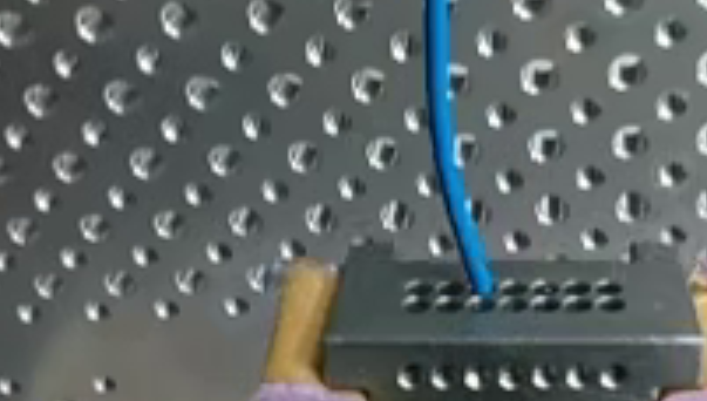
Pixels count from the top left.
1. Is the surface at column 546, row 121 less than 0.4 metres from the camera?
Yep
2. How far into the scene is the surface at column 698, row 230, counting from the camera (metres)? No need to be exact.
0.26 metres
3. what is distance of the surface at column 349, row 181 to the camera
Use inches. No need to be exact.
11 inches
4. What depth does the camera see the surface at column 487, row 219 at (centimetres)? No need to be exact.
27 centimetres
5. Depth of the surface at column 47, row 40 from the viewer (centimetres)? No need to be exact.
26 centimetres
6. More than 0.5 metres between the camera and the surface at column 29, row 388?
Nope
